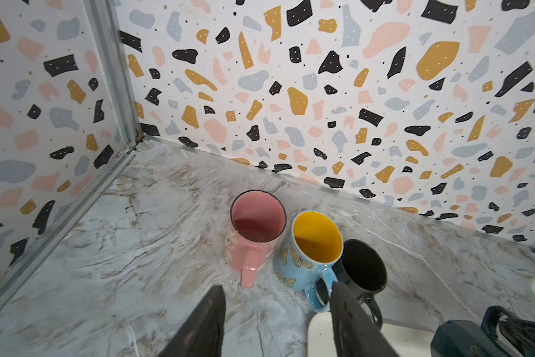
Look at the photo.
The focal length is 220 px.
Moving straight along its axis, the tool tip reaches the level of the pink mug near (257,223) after 24.6 centimetres.
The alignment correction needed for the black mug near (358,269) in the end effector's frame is 14.6 centimetres right and 22.7 centimetres down.
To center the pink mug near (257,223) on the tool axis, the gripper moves 3.3 centimetres left and 15.8 centimetres down.
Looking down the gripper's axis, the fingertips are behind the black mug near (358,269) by 21.2 centimetres.
